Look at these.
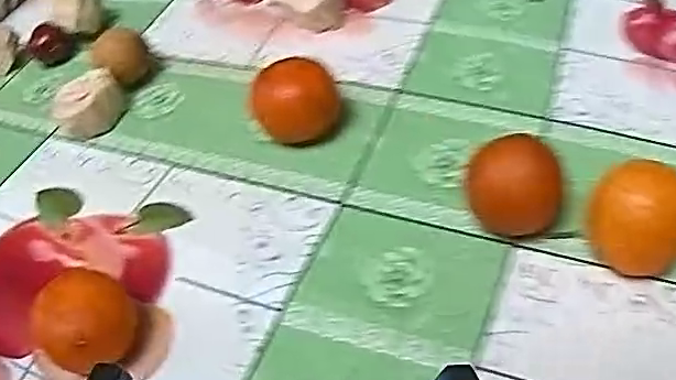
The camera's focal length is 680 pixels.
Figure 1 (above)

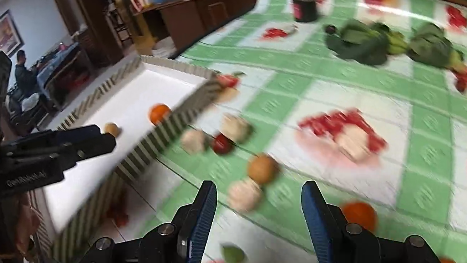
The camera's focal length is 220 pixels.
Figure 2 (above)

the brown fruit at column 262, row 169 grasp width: 1 in
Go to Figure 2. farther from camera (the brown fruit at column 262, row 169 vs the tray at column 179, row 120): The tray
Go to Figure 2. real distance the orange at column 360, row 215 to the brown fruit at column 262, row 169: 4 in
